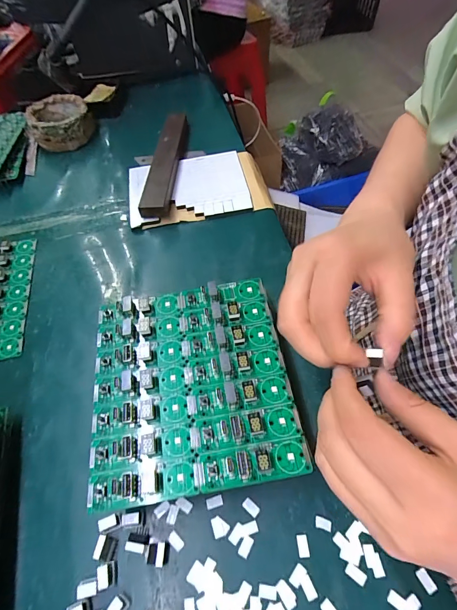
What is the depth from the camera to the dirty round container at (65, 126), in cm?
48.6
